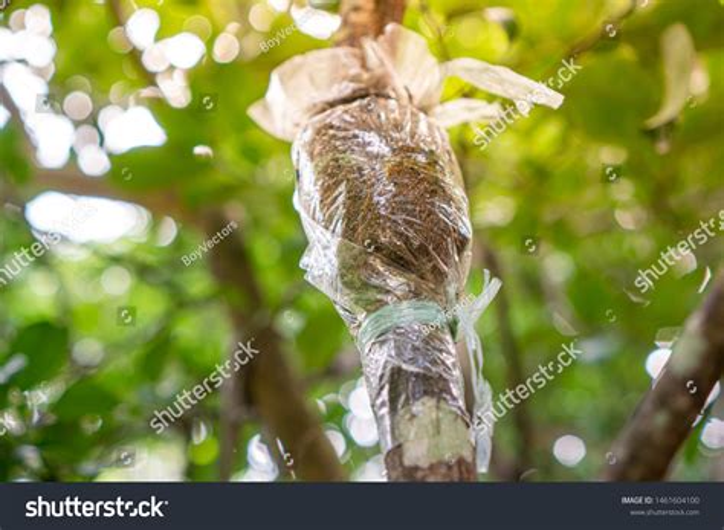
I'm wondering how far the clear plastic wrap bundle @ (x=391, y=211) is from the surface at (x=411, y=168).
about 0.039 meters

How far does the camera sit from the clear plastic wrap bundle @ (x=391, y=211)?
about 0.870 meters

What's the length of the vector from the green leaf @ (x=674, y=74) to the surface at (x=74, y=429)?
about 0.537 meters

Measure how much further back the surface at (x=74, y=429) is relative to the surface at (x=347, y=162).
about 0.264 meters

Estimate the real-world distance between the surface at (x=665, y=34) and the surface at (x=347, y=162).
about 0.344 meters

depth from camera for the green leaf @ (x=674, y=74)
about 1.116 meters

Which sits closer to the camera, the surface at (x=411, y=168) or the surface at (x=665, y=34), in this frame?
the surface at (x=411, y=168)

